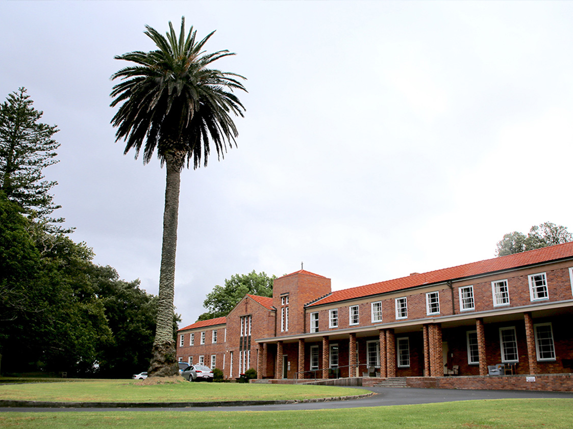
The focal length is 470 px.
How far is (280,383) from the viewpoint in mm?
34812

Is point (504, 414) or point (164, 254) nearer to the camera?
point (504, 414)

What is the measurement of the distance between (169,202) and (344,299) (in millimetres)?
17127

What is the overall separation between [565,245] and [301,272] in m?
20.8

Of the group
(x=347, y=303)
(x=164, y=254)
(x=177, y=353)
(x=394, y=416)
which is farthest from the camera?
(x=177, y=353)

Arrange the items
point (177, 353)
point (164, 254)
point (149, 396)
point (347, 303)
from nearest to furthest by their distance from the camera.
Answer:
1. point (149, 396)
2. point (164, 254)
3. point (347, 303)
4. point (177, 353)

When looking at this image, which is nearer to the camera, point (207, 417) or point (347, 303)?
point (207, 417)

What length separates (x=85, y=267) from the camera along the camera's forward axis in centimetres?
4131

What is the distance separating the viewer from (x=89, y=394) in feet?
52.0

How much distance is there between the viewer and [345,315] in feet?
120

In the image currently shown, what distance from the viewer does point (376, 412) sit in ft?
33.1

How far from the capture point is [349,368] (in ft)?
108

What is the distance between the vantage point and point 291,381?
1368 inches

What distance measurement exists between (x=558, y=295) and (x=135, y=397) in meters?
21.4

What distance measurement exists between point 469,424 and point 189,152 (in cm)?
2305

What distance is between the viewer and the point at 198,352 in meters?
53.0

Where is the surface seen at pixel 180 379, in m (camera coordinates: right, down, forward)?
(-5.30, 8.25, 23.41)

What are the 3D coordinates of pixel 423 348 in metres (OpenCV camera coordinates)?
(9.00, 8.85, 30.83)

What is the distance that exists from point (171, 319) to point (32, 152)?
2440 centimetres

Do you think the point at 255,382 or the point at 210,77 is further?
the point at 255,382

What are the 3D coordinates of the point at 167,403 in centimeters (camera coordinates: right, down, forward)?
(-330, 526, 1302)

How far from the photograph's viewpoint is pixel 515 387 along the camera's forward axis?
69.1 ft

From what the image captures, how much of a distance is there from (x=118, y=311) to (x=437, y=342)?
38.0 m
